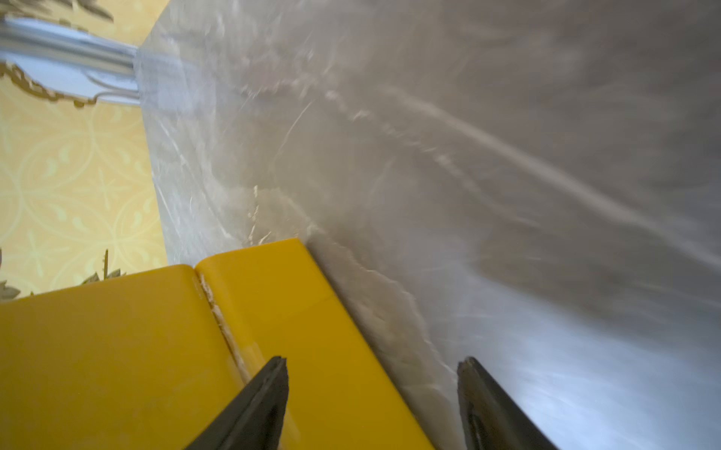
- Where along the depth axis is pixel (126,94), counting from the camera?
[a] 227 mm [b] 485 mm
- b
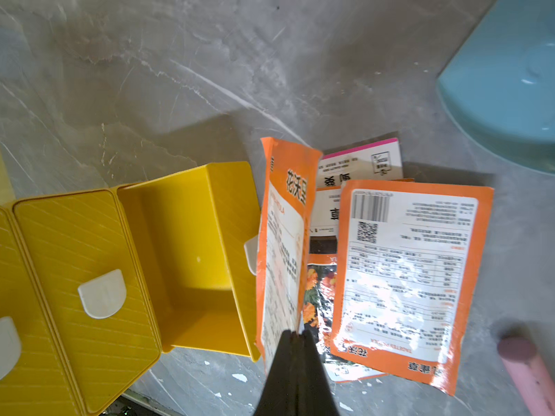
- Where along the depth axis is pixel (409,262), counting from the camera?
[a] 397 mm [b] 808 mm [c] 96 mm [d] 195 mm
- d
